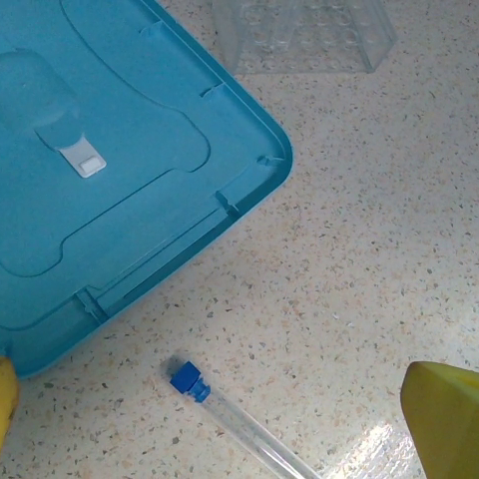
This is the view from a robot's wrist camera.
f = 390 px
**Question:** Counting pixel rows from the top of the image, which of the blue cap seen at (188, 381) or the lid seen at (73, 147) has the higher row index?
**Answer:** The blue cap.

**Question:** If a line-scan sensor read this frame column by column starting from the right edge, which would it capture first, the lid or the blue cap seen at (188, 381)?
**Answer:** The blue cap.

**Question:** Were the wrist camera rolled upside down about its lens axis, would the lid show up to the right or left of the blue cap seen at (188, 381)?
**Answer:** Right.

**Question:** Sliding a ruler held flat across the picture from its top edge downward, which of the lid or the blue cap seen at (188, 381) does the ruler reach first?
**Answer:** The lid.

